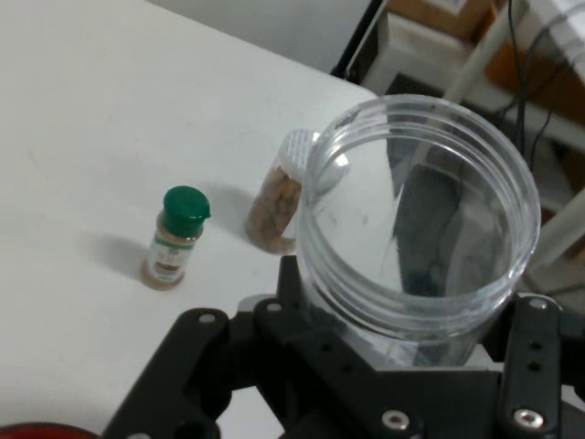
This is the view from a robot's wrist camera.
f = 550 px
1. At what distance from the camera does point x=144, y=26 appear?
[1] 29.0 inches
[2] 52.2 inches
1
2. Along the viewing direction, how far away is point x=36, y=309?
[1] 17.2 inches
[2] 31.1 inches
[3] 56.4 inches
1
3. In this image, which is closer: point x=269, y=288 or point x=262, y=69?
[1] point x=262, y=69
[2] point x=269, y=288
2
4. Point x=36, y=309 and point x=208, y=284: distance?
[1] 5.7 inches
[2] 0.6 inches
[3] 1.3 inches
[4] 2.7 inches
1
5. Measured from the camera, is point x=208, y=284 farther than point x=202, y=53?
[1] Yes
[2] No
2
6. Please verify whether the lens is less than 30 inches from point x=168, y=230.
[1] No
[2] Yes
2
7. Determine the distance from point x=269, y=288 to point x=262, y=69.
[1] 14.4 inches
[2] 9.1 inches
1
